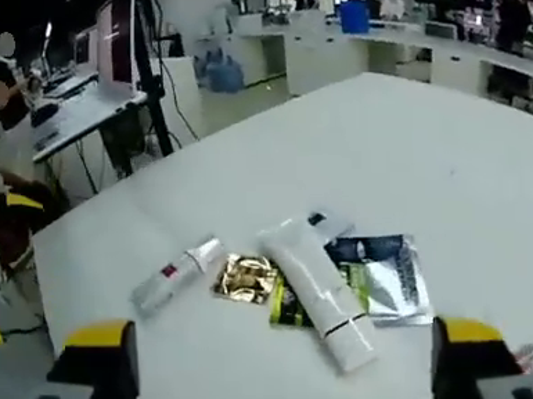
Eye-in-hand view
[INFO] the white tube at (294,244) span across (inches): 1.7
